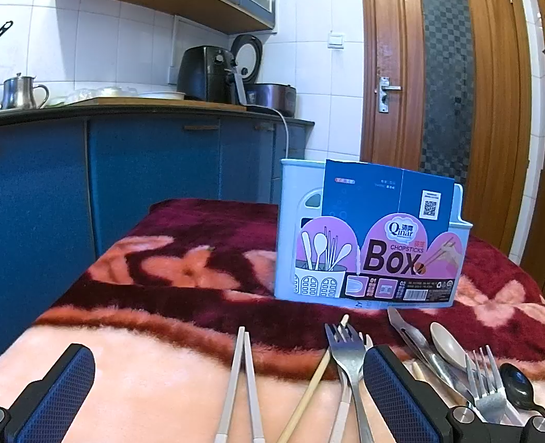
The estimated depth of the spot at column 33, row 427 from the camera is 50mm.
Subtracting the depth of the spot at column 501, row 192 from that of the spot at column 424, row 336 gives -1033mm.
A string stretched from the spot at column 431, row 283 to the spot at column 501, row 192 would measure 1398mm.
